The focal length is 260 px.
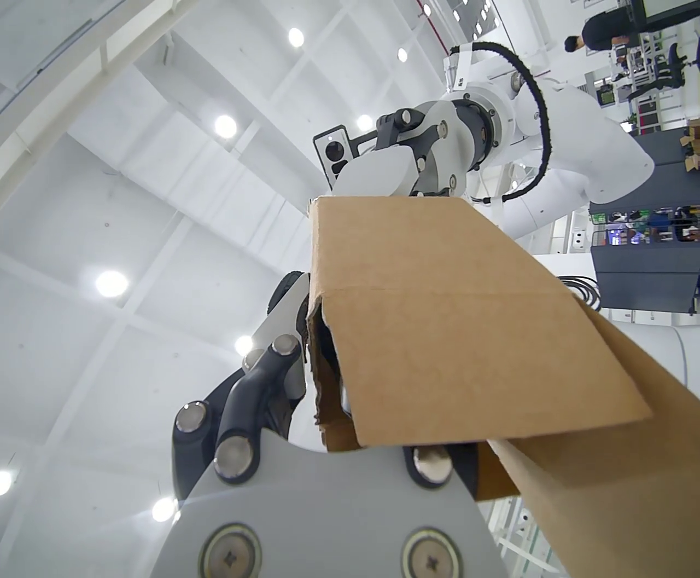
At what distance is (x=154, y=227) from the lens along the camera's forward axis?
2696mm

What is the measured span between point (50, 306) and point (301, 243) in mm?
2630

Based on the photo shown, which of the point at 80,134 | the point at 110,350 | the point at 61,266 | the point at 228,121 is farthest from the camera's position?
the point at 228,121

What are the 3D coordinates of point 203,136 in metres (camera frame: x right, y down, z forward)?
(-1.388, -1.565, 2.641)

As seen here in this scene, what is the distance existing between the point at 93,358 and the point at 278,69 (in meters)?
4.217

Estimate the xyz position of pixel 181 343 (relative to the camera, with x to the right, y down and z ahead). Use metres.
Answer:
(-1.765, 0.646, 2.947)

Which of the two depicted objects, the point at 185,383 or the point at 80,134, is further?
the point at 185,383

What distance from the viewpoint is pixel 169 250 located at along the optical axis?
9.051 feet

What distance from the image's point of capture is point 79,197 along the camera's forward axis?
2.302m

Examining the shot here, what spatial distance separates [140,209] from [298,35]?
11.233 ft

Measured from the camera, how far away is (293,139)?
3493 mm

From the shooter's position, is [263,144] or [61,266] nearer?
[61,266]

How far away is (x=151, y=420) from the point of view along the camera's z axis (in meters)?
2.836

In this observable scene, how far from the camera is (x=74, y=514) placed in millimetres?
2411

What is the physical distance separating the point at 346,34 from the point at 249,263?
14.157 ft

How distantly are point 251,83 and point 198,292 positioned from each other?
279.4cm

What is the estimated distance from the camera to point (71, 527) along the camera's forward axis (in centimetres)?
239.3

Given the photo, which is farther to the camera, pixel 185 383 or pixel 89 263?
pixel 185 383

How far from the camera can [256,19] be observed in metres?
3.243

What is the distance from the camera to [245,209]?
3.039 m

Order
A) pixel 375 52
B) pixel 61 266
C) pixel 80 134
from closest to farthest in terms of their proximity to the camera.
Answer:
pixel 80 134 → pixel 61 266 → pixel 375 52

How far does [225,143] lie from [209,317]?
85.57 inches

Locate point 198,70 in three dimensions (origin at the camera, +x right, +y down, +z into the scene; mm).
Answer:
(-1610, -2521, 2863)
